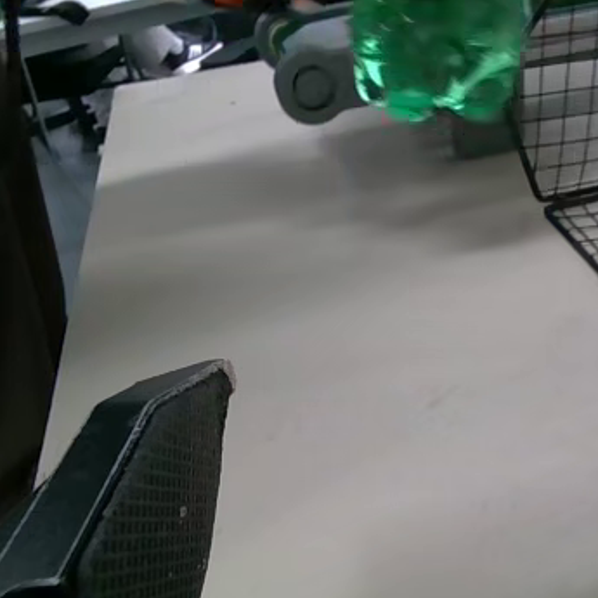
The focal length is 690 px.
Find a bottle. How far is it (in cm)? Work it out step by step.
Location: (434, 52)
Edges: (352, 31), (524, 31)
Apparent span = 524 − 352 = 172 px
Real span ≈ 6.6 cm
Distance from the camera = focal length × real span ÷ apparent span = 690 × 6.6 ÷ 172 = 26.5 cm
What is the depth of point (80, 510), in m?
0.06
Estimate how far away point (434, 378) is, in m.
0.25
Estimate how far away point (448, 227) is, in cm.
33.5
